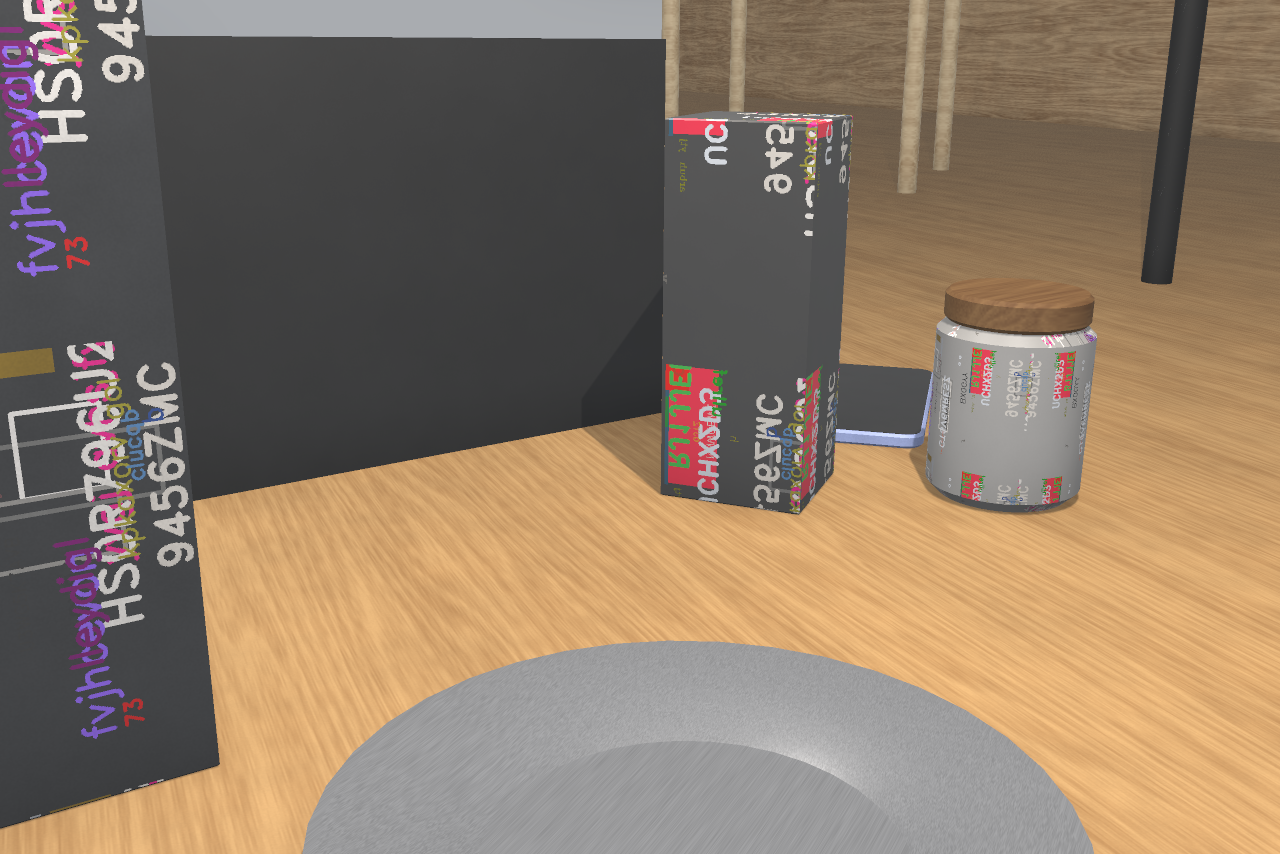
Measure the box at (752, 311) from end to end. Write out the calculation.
Actual span ≈ 18.7 cm
Edges: (747, 506), (759, 112)
Apparent span = √((759 − 747)² + (506 − 112)²) = 394 px
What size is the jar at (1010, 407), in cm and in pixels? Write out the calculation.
Actual span ≈ 11.5 cm
Edges: (1002, 511), (1020, 279)
Apparent span = √((1020 − 1002)² + (511 − 279)²) = 233 px
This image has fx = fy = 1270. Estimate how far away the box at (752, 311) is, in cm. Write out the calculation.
Depth = focal length × actual span / apparent span = 1270 × 18.7 / 394 = 60.3 cm
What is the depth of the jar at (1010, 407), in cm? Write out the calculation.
Depth = focal length × actual span / apparent span = 1270 × 11.5 / 233 = 62.7 cm
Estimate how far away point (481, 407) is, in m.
0.710
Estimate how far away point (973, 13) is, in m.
3.807
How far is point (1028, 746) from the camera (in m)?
0.416
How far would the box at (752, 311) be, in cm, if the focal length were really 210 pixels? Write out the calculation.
Depth = focal length × actual span / apparent span = 210 × 18.7 / 394 = 10.0 cm
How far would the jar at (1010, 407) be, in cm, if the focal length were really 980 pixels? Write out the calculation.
Depth = focal length × actual span / apparent span = 980 × 11.5 / 233 = 48.4 cm
